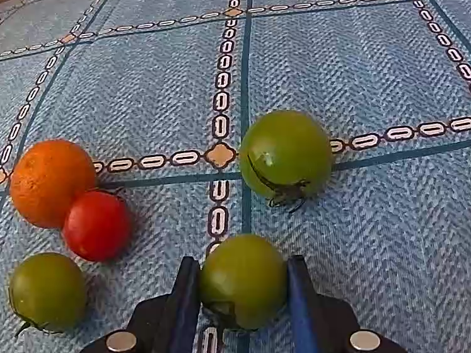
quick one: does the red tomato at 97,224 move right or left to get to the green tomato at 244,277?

Right

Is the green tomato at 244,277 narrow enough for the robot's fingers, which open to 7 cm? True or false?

True

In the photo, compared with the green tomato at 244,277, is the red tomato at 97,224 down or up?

Up

